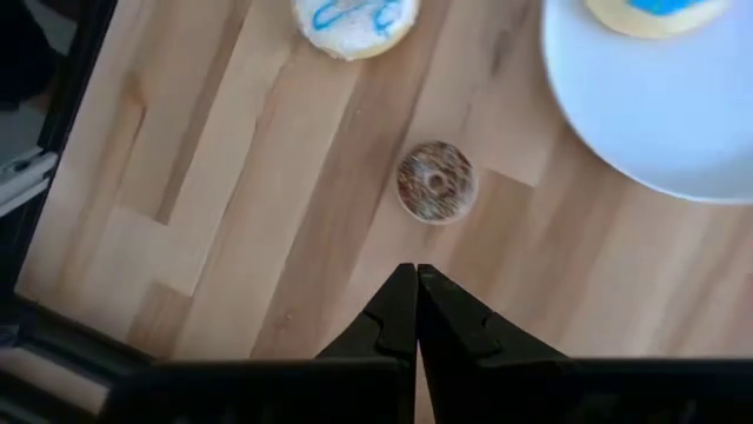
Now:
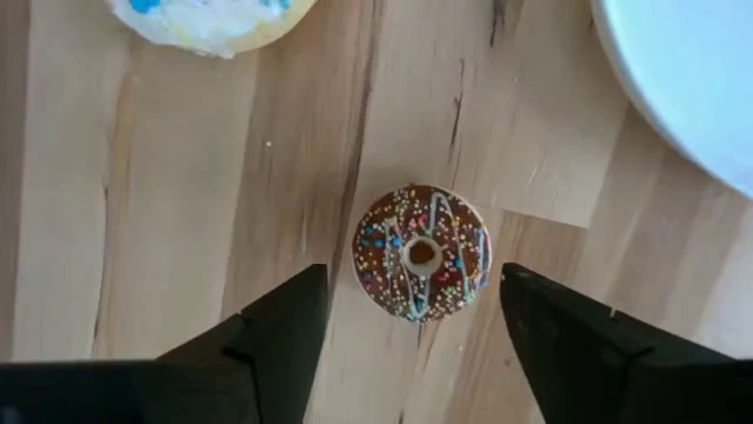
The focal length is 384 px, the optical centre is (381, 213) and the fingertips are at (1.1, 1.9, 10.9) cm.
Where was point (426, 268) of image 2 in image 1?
[438, 186]
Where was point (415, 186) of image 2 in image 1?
[438, 141]
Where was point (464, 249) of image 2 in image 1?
[460, 178]
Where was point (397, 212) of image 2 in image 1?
[427, 151]
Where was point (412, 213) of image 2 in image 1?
[435, 154]
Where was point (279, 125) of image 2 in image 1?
[366, 103]
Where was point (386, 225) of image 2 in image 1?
[420, 157]
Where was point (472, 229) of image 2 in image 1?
[467, 167]
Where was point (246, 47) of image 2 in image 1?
[360, 56]
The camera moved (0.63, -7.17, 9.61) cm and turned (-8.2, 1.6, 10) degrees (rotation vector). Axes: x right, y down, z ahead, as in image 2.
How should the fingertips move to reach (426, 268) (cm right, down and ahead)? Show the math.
Match in image 1: (438, 186)
Lens distortion: small
With the camera's turn undone = (438, 186) rotated by (8.2, -1.6, -10) degrees = (418, 121)
Disparity in y = 121 - 268 = -147 px
Pixels from centre = 121 - 213 = -92 px
Depth = (focal length * move down - pixels from centre * move ahead) / disparity = (384 * (-7.17) - (-92) * 9.61) / (-147) = (-2753.28 - (-884.12)) / (-147) = -1869.16 / (-147) = 12.7 cm
Right of the camera = (x - centre x) * depth / focal length = (426 - 381) * 12.7 / 384 = 1.5 cm
Down from the camera = (y - centre y) * depth / focal length = (268 - 213) * 12.7 / 384 = 1.8 cm
From the fingertips = (right, down, depth) - fingertips = (1.5, 1.8, 12.7) - (1.1, 1.9, 10.9) = (0.4, -0.1, 1.8) cm
Is that point where the fingertips would close? no
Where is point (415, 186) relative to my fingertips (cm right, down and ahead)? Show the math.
Match in image 1: (438, 141)
Lens distortion: small
With the camera's turn undone = (438, 141) rotated by (8.2, -1.6, -10) degrees = (410, 74)
Disparity in y = 74 - 186 = -112 px
Pixels from centre = 74 - 213 = -139 px
Depth = (focal length * move down - pixels from centre * move ahead) / disparity = (384 * (-7.17) - (-139) * 9.61) / (-112) = (-2753.28 - (-1335.79)) / (-112) = -1417.49 / (-112) = 12.7 cm
Right of the camera = (x - centre x) * depth / focal length = (415 - 381) * 12.7 / 384 = 1.1 cm
Down from the camera = (y - centre y) * depth / focal length = (186 - 213) * 12.7 / 384 = -0.9 cm
From the fingertips = (right, down, depth) - fingertips = (1.1, -0.9, 12.7) - (1.1, 1.9, 10.9) = (0.0, -2.8, 1.8) cm
Is that point where the fingertips would close? no
